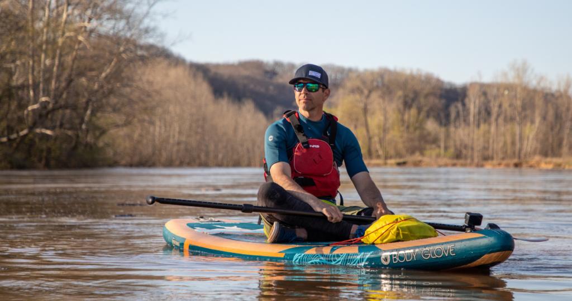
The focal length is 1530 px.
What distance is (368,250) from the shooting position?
1087 cm

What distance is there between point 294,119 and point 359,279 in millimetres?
2300

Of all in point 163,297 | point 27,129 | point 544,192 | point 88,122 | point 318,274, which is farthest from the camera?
point 88,122

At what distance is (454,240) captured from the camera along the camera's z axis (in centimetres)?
1039

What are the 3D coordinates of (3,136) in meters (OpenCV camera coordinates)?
(-12.43, -0.60, 67.37)

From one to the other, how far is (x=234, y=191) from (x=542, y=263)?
22.8 meters

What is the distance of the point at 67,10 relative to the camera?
67062 millimetres

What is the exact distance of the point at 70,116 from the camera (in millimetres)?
73625

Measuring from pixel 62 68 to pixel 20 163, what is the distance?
474cm

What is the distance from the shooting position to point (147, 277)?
33.1 feet

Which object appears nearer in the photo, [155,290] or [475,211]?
[155,290]

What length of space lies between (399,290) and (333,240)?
2749 millimetres

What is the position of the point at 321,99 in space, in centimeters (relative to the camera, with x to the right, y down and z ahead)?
(28, -40, 1215)

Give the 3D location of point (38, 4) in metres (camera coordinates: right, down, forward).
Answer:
(-10.70, -6.30, 66.37)

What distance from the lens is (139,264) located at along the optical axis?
37.4 ft

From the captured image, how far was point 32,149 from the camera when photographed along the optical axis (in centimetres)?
7150

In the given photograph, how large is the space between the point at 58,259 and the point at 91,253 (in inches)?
35.8

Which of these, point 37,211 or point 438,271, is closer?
point 438,271

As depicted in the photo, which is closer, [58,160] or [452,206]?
[452,206]

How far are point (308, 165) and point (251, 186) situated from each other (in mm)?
28727

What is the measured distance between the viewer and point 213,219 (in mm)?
16141

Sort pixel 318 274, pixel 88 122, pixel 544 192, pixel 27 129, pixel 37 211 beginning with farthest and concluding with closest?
pixel 88 122, pixel 27 129, pixel 544 192, pixel 37 211, pixel 318 274

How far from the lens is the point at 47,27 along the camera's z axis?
208 ft
